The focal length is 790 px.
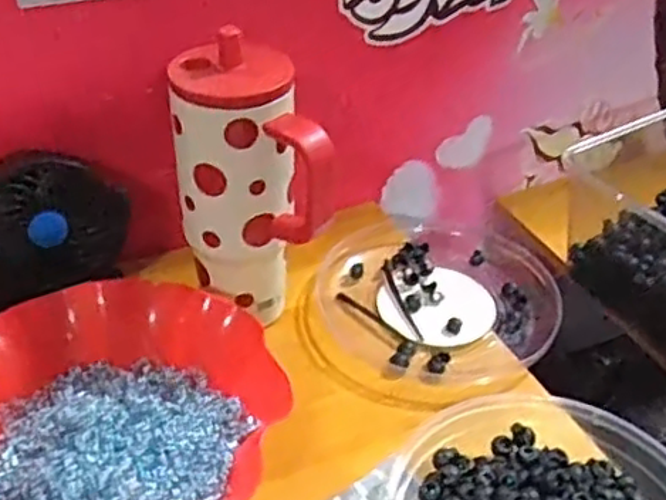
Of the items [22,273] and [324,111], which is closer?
[22,273]

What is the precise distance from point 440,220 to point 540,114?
15.5 cm

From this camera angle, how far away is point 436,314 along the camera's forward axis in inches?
26.10

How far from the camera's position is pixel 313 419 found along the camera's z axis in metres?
0.589

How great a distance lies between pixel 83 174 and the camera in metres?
0.600

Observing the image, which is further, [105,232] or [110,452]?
[105,232]

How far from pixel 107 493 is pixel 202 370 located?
0.448 ft

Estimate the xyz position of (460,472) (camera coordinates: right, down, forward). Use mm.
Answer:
(82, 143, 511)

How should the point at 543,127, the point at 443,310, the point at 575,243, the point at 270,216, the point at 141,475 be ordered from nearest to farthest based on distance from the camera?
the point at 141,475
the point at 270,216
the point at 443,310
the point at 575,243
the point at 543,127

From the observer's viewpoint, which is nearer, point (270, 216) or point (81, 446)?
point (81, 446)

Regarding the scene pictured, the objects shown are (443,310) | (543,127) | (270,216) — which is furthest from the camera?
(543,127)

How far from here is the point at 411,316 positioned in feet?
2.176

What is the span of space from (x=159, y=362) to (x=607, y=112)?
57.8cm

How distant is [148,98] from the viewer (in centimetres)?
63.6

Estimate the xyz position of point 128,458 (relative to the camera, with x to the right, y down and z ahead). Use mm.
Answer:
(-123, 125, 480)

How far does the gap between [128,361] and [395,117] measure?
1.140 feet

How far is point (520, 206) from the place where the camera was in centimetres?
89.9

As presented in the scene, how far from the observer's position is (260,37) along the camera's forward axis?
2.074ft

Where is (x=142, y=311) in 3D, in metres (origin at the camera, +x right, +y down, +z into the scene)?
(-0.141, 0.046, 0.592)

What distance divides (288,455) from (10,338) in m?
0.214

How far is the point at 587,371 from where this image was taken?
131.0cm

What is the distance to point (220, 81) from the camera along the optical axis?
0.529 metres

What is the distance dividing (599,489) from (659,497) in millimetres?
44
